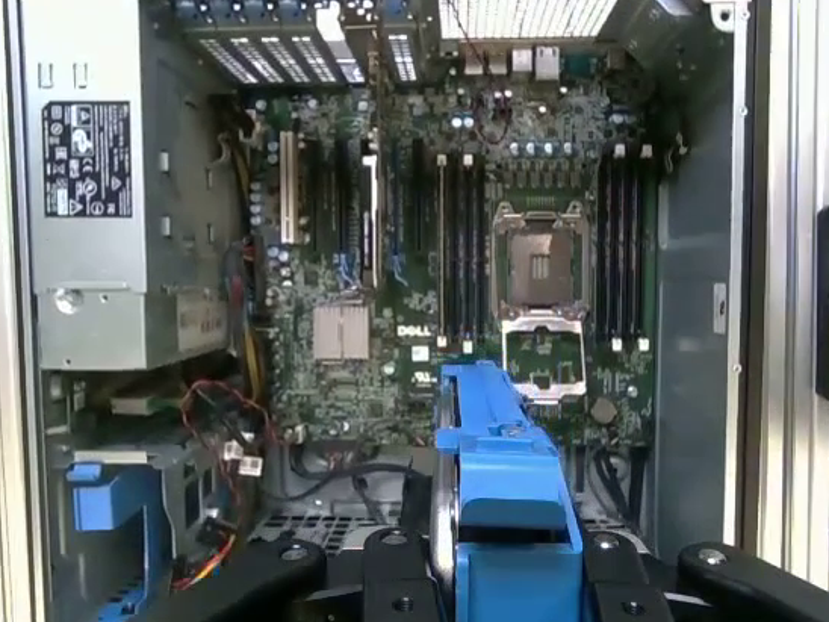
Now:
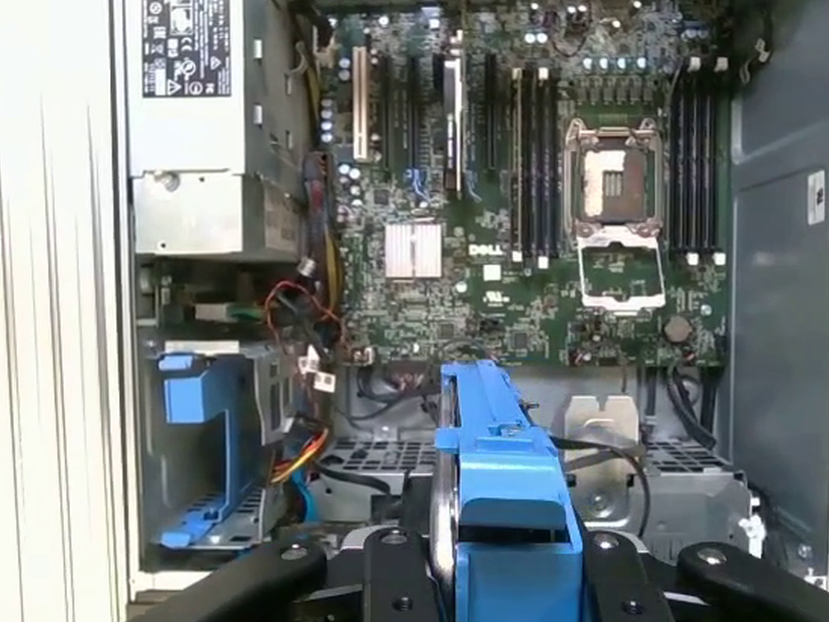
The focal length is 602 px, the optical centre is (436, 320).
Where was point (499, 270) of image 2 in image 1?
[428, 351]
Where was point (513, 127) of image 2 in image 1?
[440, 211]
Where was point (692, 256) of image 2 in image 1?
[615, 342]
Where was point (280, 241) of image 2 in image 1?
[200, 336]
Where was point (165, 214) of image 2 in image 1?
[69, 331]
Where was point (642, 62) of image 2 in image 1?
[568, 147]
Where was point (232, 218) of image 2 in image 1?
[135, 337]
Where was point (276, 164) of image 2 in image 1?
[191, 265]
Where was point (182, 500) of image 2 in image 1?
[98, 595]
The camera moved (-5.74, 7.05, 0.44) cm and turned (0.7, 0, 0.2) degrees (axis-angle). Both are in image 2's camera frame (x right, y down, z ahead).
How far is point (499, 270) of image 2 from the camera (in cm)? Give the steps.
Match in image 1: (428, 351)
Lens distortion: small
Without the rotation = (428, 351) rotated by (-0.7, 0, -0.2) degrees = (428, 358)
Disparity in y = 358 - 270 = 88 px
Pixels from centre = 358 - 320 = 38 px
Depth = (focal length * move down - pixels from centre * move ahead) / disparity = (602 * 7.05 - 38 * 0.44) / 88 = (4244.1 - 16.72) / 88 = 4227.38 / 88 = 48.0 cm
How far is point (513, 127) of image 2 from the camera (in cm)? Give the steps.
Match in image 1: (440, 211)
Lens distortion: small
Without the rotation = (440, 211) rotated by (-0.7, 0, -0.2) degrees = (440, 219)
Disparity in y = 219 - 127 = 92 px
Pixels from centre = 219 - 320 = -101 px
Depth = (focal length * move down - pixels from centre * move ahead) / disparity = (602 * 7.05 - (-101) * 0.44) / 92 = (4244.1 - (-44.44)) / 92 = 4288.54 / 92 = 46.6 cm
